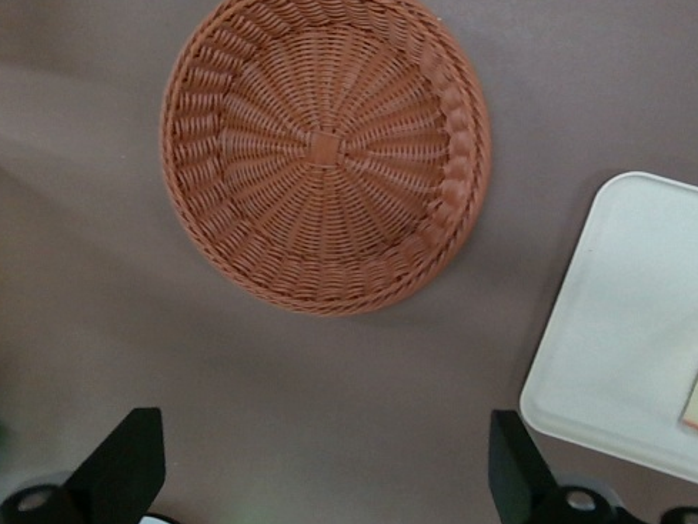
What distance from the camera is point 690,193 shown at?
0.46 metres

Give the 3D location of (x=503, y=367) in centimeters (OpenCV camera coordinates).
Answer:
(15.1, 10.3, 54.1)

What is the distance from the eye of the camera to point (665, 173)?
46.3 centimetres

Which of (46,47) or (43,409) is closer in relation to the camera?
(46,47)

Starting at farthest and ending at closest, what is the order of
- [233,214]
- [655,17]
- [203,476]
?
1. [203,476]
2. [233,214]
3. [655,17]

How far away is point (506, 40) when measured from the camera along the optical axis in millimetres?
464

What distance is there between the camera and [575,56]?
45.5cm

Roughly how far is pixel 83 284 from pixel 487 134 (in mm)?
464

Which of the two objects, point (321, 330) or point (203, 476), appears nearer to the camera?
point (321, 330)

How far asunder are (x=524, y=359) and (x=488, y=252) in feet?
0.37

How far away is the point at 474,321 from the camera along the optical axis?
536mm

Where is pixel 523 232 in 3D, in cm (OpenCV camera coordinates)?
(16.1, -2.8, 50.3)

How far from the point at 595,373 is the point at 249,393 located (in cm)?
35.7

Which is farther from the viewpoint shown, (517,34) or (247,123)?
(247,123)

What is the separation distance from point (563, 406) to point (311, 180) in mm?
327

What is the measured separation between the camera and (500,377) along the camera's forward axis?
545 mm

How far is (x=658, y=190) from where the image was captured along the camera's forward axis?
1.529 ft

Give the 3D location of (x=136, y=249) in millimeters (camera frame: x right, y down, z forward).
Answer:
(-226, -14, 598)

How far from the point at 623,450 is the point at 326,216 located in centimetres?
36.7

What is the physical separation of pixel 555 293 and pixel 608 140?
146 millimetres

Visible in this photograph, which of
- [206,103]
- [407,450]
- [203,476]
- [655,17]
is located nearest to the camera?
[655,17]

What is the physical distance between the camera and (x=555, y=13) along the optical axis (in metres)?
0.45

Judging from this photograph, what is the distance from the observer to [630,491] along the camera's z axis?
1.790ft
